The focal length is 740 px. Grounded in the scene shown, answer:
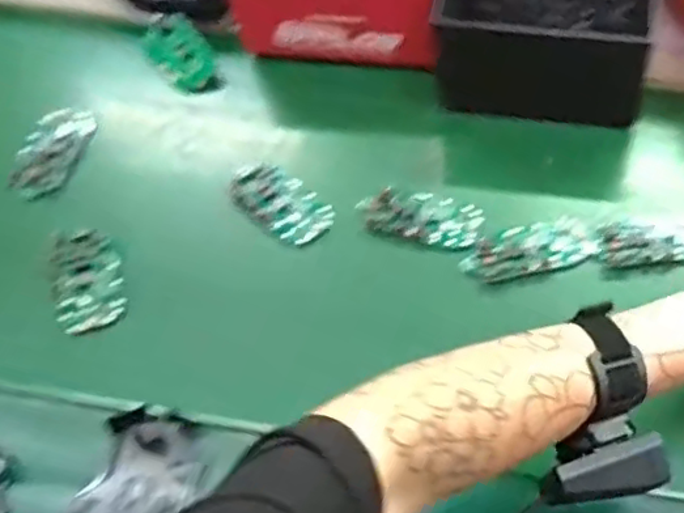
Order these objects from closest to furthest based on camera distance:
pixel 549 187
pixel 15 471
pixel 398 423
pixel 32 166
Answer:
pixel 398 423
pixel 15 471
pixel 549 187
pixel 32 166

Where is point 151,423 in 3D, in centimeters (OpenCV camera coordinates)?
(-12.2, 11.3, 53.2)

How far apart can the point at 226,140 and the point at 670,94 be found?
1.334 ft

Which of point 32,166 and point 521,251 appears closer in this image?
point 521,251

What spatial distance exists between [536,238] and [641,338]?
20.7 centimetres

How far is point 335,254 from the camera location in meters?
0.633

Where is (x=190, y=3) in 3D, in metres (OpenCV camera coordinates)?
(-0.135, -0.239, 0.785)

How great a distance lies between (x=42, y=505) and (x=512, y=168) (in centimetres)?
43.3

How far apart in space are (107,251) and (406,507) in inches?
15.64

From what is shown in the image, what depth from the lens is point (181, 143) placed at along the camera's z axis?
2.353 feet

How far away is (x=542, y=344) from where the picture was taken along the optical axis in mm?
381

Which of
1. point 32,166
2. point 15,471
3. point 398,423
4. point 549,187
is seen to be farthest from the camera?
point 32,166

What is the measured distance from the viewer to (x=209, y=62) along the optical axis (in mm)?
759

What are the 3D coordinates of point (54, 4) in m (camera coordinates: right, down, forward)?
(-0.291, -0.264, 0.908)

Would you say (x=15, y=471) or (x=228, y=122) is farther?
(x=228, y=122)

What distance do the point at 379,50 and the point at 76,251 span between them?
312 mm

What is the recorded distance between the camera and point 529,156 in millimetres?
653

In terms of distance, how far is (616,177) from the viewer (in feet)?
2.151

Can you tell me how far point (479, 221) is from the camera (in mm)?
607

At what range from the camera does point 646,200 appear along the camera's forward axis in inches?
26.65

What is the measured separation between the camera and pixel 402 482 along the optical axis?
0.327 meters

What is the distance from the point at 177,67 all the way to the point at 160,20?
62mm

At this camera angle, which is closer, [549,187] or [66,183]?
[549,187]
